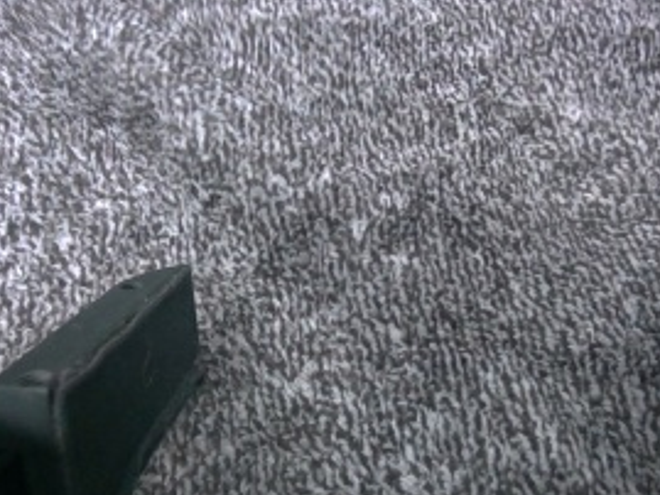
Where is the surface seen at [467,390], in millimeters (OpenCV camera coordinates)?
(23, 24, 88)

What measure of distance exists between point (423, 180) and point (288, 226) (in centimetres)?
2.8

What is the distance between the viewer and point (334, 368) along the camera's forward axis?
92 millimetres

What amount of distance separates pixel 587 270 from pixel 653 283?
12mm

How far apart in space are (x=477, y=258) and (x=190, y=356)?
0.053 metres

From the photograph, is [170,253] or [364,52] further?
[364,52]

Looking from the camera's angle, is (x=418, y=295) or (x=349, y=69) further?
(x=349, y=69)

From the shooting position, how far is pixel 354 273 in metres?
0.098

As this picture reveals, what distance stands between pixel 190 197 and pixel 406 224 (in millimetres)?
42

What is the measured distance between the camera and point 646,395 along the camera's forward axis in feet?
0.276

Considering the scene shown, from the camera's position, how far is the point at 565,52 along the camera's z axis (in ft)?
0.388

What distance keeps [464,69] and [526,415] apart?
7.6 cm

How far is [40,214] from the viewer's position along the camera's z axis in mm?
107

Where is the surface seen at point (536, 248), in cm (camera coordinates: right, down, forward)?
(3.9, 0.0, 9.7)

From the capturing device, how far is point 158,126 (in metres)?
0.114

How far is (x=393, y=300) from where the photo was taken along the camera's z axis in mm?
96

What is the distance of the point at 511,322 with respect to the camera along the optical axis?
9.2 centimetres

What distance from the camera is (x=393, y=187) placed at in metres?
0.104

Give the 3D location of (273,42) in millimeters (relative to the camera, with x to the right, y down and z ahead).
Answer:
(-13, -47, 125)

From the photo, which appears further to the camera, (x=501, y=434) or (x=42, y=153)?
(x=42, y=153)

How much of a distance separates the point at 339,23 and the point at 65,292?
0.274 feet
